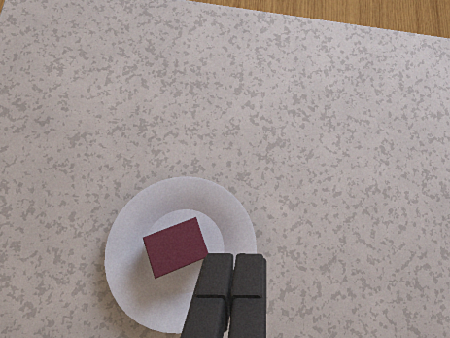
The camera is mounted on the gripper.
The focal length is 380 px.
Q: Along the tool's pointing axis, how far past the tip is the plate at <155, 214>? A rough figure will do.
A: about 10 inches
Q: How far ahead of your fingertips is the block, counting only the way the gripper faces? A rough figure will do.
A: about 8 inches
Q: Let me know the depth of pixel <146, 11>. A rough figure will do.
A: about 18 inches
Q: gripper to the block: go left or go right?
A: left
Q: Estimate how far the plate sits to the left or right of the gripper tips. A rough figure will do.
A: left by 4 inches
